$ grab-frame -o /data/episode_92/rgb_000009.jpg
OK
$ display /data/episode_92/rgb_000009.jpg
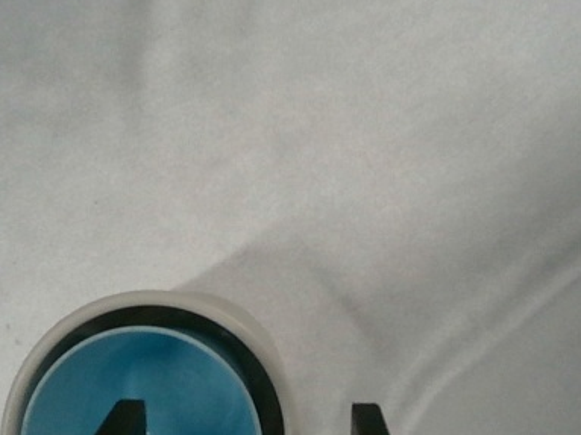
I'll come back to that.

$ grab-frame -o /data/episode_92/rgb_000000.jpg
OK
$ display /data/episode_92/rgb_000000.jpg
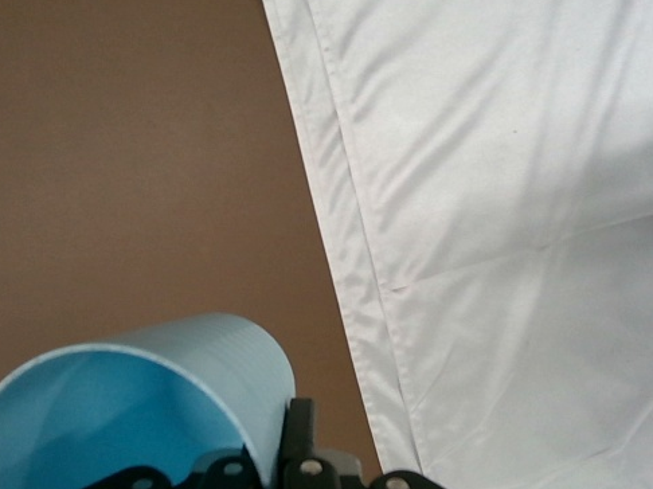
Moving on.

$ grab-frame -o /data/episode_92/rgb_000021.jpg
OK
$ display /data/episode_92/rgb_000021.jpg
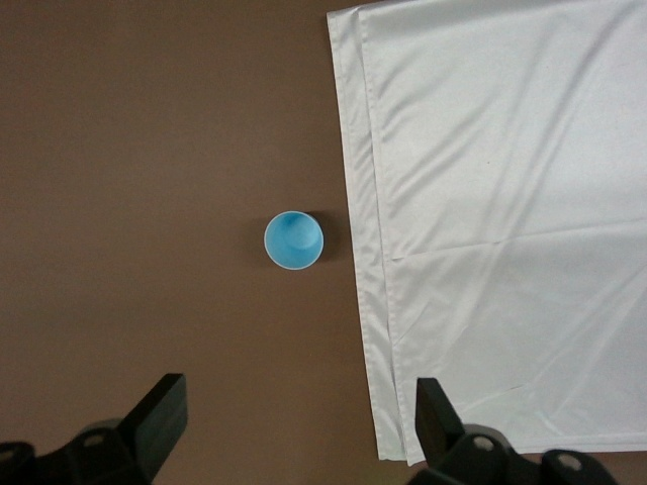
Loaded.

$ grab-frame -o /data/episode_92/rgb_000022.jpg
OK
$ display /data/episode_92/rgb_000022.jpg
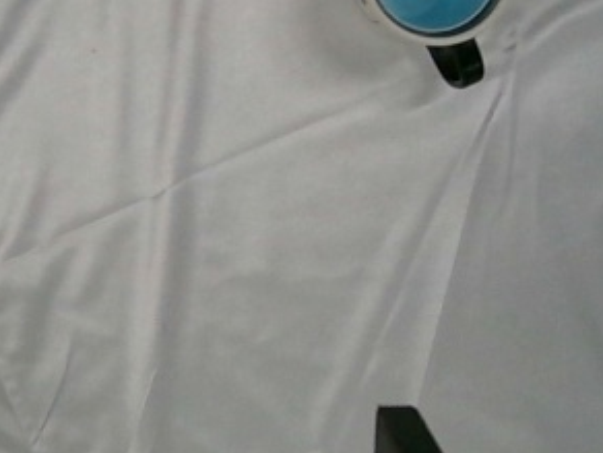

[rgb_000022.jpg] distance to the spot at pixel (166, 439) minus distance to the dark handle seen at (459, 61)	4.4 inches
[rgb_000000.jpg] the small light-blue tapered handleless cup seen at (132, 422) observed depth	7.3 inches
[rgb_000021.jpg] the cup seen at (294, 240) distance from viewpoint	23.0 inches
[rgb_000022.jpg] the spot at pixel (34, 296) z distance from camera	23.3 inches
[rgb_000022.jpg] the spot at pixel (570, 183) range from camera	23.9 inches
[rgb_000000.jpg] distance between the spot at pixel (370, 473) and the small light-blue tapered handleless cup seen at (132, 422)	17.4 inches
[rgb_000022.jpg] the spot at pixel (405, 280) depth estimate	24.1 inches
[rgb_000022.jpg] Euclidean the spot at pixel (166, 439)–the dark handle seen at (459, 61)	13.9 inches
